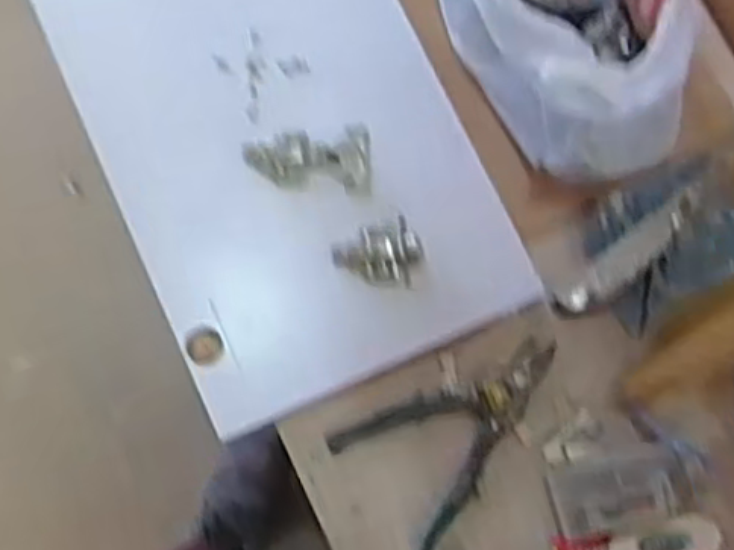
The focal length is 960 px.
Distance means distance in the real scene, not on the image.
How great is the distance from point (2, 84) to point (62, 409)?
1.778 ft

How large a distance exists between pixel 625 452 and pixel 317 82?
0.478 meters

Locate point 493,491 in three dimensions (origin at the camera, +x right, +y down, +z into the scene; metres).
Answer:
(0.120, 0.206, 0.923)

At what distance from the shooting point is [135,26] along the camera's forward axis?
947 mm

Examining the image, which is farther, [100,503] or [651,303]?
[100,503]

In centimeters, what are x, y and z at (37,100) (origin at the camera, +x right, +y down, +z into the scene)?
(-54.7, -28.9, 157.5)

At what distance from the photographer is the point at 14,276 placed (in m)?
1.493

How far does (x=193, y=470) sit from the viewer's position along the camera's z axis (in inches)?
60.59

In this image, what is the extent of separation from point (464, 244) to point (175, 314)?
284 millimetres

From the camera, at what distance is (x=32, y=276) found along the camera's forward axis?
1.500 meters

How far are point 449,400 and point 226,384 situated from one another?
0.215 meters

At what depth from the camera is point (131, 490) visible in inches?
59.65

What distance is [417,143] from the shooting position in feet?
3.112

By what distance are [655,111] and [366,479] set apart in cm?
43.2

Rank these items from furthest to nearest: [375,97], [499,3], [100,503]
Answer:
[100,503]
[375,97]
[499,3]

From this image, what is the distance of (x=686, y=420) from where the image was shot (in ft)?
3.250

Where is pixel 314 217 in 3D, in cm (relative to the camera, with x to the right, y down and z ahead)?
(-5.0, -5.5, 92.3)

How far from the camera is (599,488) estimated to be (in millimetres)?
903

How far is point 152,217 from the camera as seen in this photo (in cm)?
90.2

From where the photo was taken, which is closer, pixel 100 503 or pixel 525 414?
pixel 525 414

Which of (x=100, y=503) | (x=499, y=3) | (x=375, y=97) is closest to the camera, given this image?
(x=499, y=3)

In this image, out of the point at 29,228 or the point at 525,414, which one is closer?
the point at 525,414

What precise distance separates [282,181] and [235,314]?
5.40 inches
